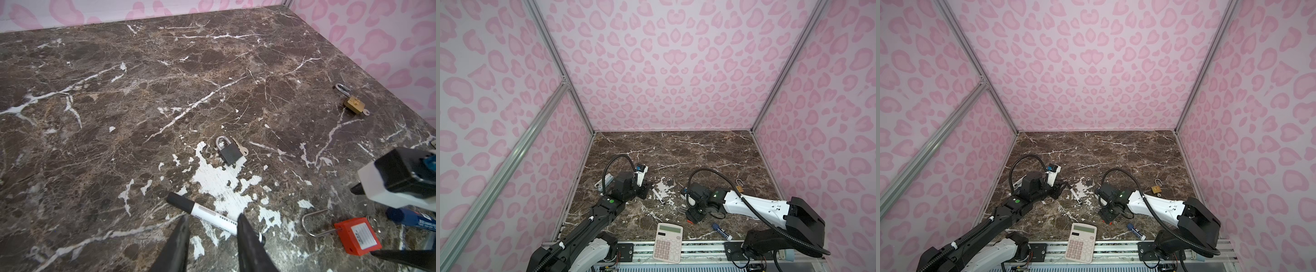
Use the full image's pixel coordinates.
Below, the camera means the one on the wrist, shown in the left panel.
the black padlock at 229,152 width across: 0.037 m
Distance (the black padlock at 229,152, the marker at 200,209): 0.097 m
